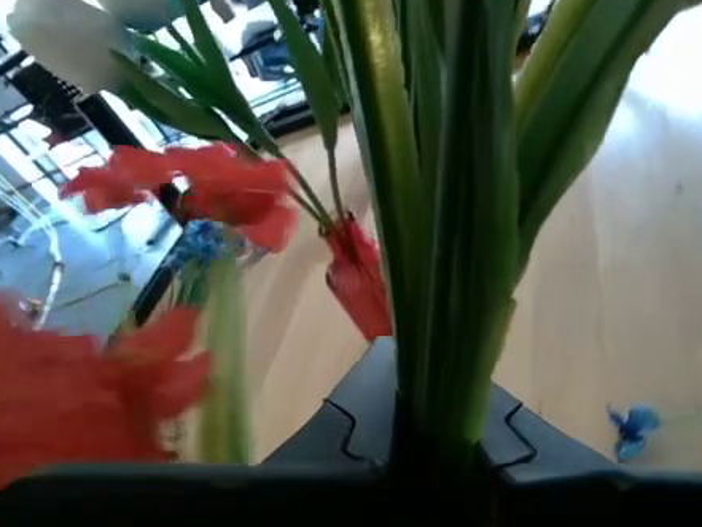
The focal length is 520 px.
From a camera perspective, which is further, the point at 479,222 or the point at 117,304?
the point at 117,304

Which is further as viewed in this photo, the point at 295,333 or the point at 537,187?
the point at 295,333

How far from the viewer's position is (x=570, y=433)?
12.26 inches

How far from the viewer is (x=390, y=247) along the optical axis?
7.6cm

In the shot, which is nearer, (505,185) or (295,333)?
(505,185)

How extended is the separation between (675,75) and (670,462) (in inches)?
16.40

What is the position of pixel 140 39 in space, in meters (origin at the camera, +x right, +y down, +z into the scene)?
(-0.090, -0.096, 0.219)

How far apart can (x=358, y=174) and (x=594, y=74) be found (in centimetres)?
59.1

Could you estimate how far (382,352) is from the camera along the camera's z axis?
9.4 centimetres

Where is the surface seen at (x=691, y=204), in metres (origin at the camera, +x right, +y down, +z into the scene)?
(0.263, -0.045, 0.399)

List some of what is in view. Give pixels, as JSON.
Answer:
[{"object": "red blooms", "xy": [218, 180]}]

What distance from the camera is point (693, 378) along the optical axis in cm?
30.5

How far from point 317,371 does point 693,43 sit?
0.524 m

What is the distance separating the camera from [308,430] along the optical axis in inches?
2.57

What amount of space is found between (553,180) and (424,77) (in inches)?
0.93

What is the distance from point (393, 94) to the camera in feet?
0.237

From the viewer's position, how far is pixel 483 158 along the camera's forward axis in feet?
0.217

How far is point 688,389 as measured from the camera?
0.302 meters
